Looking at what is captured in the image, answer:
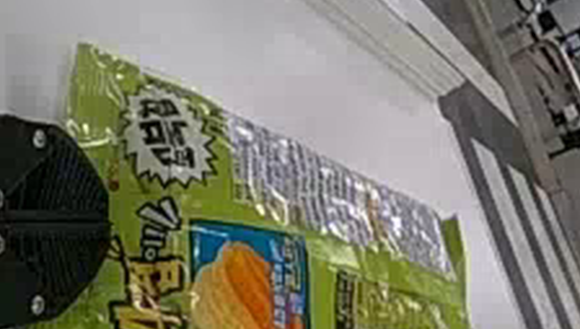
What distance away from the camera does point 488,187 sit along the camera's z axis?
408.7 cm

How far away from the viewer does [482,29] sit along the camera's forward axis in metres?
7.113

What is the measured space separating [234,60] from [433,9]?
553.4cm

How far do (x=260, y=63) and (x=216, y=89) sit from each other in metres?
0.065

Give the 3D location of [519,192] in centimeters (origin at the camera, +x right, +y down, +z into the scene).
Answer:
(202.1, 25.8, 497.4)

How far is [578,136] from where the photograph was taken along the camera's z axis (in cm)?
693.8

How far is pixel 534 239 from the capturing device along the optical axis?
4.655m

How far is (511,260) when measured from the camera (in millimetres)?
3771

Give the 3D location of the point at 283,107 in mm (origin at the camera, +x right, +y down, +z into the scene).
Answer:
(-5, -40, 409)

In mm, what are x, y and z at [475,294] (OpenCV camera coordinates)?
(179, 126, 537)

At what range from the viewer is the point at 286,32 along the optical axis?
0.465 metres

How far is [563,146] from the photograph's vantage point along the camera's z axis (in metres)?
6.613

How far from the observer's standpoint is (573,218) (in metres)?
6.547

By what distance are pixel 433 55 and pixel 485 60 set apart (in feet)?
21.573

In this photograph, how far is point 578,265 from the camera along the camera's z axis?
587.9cm

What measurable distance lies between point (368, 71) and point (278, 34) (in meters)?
0.157

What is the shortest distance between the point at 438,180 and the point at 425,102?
0.138 meters

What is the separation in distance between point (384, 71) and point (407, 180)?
149mm
